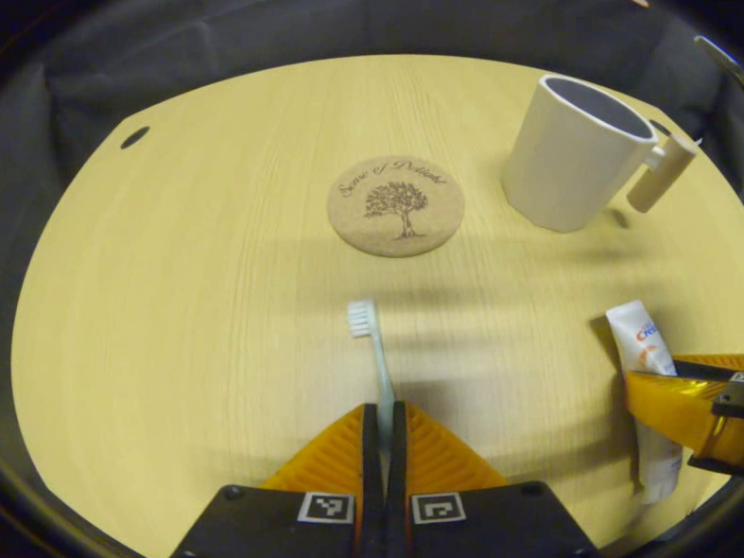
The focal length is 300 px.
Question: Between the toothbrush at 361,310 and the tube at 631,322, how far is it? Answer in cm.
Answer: 16.2 cm.

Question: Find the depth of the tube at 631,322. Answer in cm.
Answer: 13.4 cm.

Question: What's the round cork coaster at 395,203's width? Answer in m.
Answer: 0.090 m.

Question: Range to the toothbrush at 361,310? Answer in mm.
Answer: 167 mm.

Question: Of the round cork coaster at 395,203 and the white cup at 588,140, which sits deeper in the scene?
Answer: The round cork coaster.

